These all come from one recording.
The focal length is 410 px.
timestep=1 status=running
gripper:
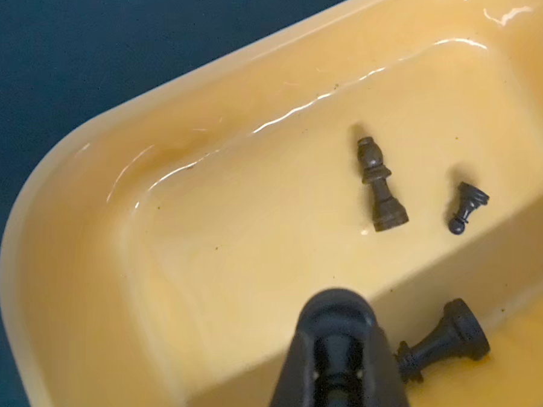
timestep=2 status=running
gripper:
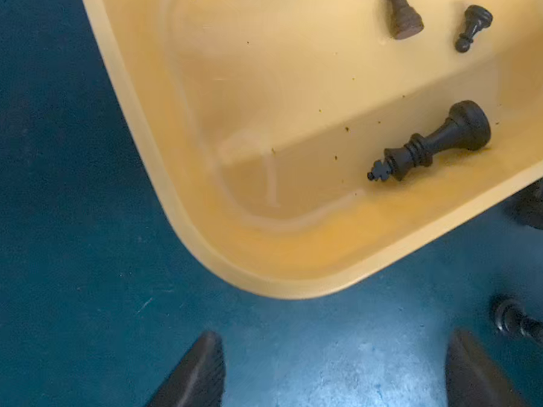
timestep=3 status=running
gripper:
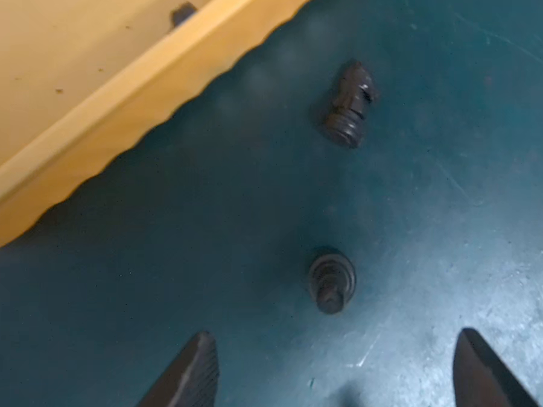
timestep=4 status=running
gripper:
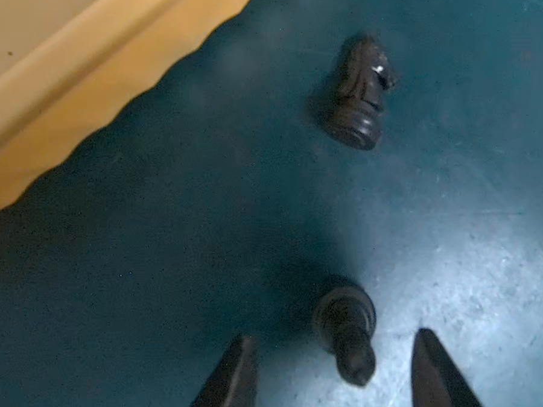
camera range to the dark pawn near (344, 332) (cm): 11.1
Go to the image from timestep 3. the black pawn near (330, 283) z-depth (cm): 15.1
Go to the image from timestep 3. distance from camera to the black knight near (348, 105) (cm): 14.6
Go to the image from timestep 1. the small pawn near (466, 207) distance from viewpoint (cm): 18.7
